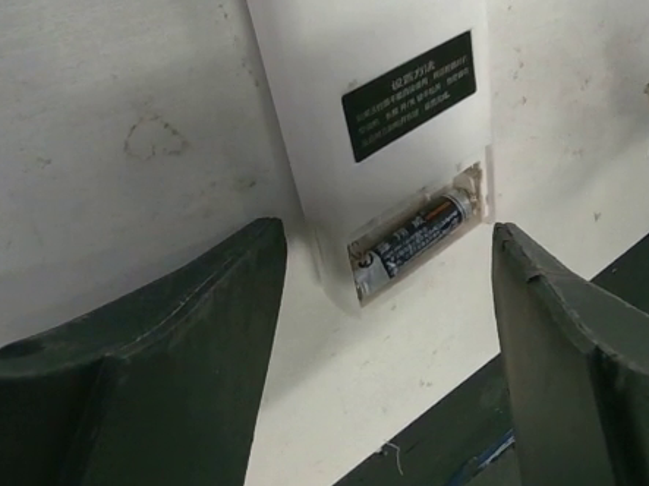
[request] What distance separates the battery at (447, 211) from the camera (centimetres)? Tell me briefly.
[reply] 17.5 cm or so.
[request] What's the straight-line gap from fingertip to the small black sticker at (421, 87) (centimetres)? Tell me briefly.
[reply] approx 3.5 cm
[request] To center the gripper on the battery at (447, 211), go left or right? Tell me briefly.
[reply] Hmm, right.
